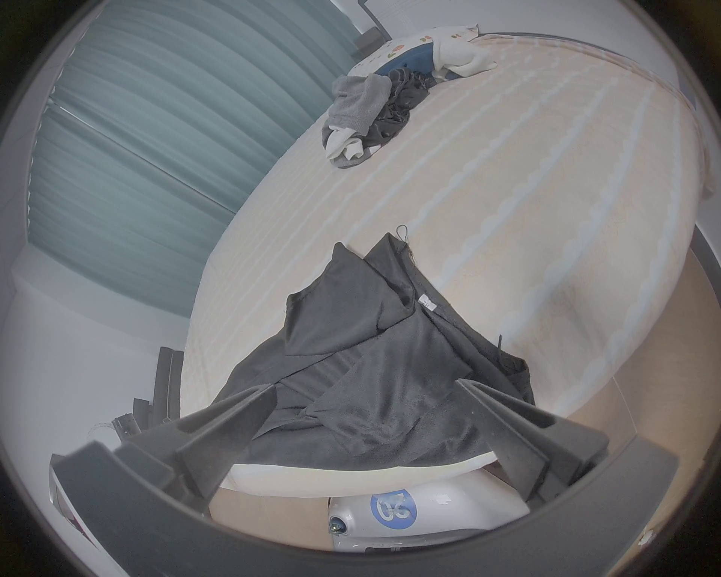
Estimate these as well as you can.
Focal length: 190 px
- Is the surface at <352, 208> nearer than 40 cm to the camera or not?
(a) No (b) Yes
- b
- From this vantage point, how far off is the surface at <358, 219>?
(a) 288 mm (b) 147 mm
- a
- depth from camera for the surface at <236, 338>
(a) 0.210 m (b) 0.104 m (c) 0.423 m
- c
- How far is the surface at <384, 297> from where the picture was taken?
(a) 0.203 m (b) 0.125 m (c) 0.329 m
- a
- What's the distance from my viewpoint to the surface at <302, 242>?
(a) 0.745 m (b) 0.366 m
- b
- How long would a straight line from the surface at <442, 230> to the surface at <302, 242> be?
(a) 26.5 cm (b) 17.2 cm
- a
